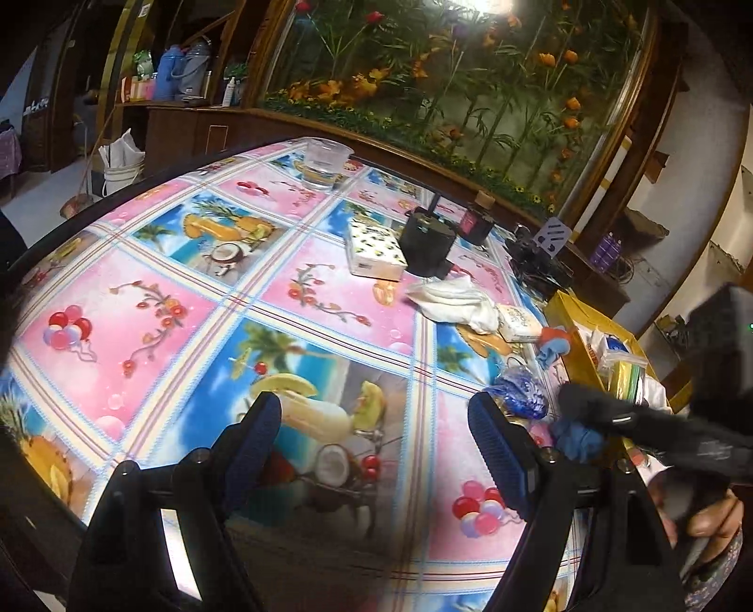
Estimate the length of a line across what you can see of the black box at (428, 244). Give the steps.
Actual span ≈ 5.9 cm
Opposite edges: (399, 236), (449, 250)
Span in pixels = sqrt((449 - 399)^2 + (250 - 236)^2) = 52 px
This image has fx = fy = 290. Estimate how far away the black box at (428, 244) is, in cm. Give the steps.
Depth = focal length * actual span / span in pixels = 290 * 5.9 / 52 = 32.9 cm
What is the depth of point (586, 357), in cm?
27.3
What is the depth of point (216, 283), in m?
0.20
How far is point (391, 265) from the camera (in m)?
0.28
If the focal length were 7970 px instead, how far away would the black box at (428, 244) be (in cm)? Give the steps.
Depth = focal length * actual span / span in pixels = 7970 * 5.9 / 52 = 904.3 cm
